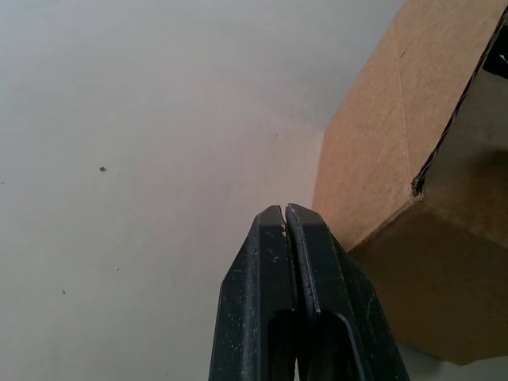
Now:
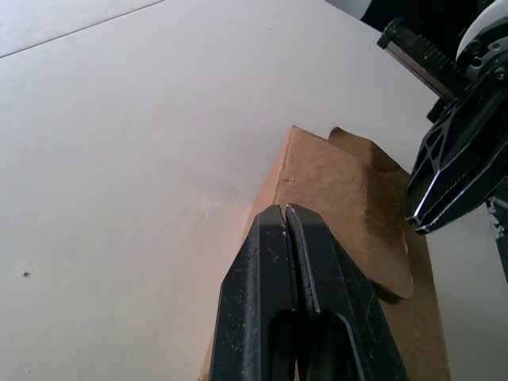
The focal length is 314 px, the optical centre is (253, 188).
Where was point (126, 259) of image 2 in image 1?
[206, 160]
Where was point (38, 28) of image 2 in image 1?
out of view
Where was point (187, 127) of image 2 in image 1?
[250, 40]
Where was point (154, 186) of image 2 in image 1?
[224, 92]
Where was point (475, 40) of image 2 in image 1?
out of view
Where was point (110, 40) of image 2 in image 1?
out of view
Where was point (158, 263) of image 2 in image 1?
[239, 167]
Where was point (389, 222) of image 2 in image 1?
moved
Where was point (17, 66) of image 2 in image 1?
out of view
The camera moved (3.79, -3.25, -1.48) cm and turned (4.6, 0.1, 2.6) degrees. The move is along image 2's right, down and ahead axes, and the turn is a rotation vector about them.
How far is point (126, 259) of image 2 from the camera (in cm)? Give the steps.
Same point in image 1: (206, 160)
Lens distortion: small
Corrected for the turn = (206, 160) rotated by (-4.6, -0.1, -2.6) degrees = (205, 187)
Disparity in x = 205 - 126 = 79 px
Pixels from centre = 205 - 253 = -48 px
Depth = (focal length * move right - pixels from centre * move ahead) / disparity = (314 * 3.79 - (-48) * (-1.48)) / 79 = (1190.06 - 71.04) / 79 = 1119.02 / 79 = 14.2 cm
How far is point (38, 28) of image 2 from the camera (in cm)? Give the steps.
Same point in image 1: out of view, so can't triangulate
Depth: about 21.4 cm
